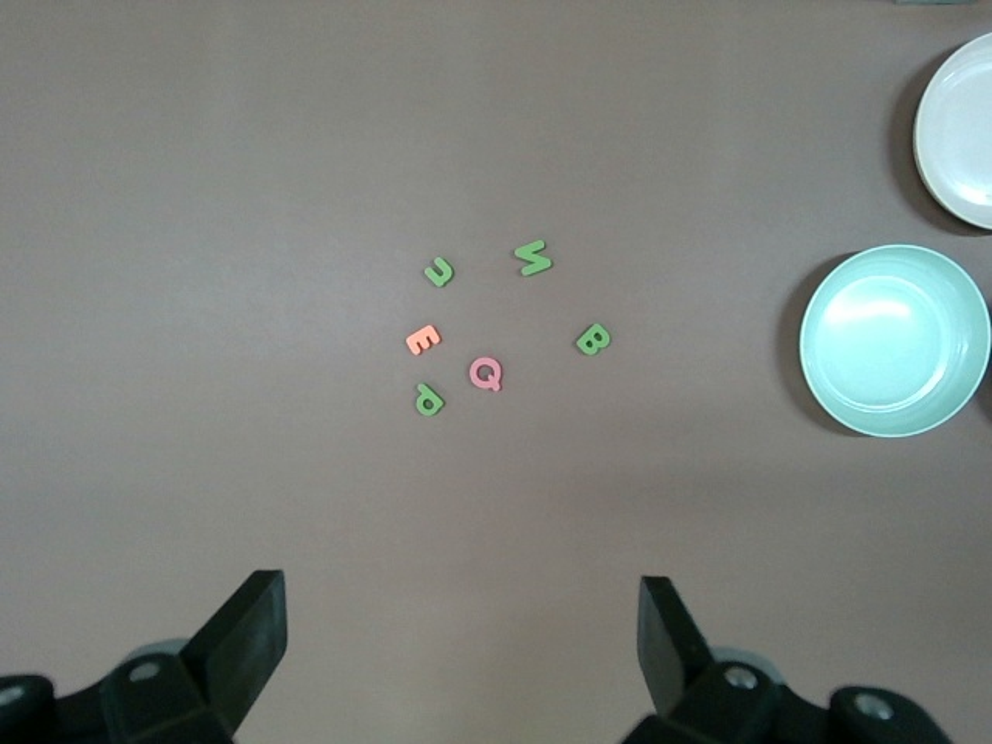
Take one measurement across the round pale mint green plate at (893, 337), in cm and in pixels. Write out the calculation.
True span ≈ 19.7 cm
Edge pixels: (895, 245), (895, 436)
Span in the image = 436 − 245 = 191 px
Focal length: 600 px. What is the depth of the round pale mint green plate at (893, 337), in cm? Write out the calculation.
Depth = focal length × true span ÷ span in the image = 600 × 19.7 ÷ 191 = 61.9 cm
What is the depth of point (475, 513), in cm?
64.6
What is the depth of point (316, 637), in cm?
65.3
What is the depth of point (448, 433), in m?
0.64
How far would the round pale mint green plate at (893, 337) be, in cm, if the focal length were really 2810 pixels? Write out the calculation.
Depth = focal length × true span ÷ span in the image = 2810 × 19.7 ÷ 191 = 289.8 cm
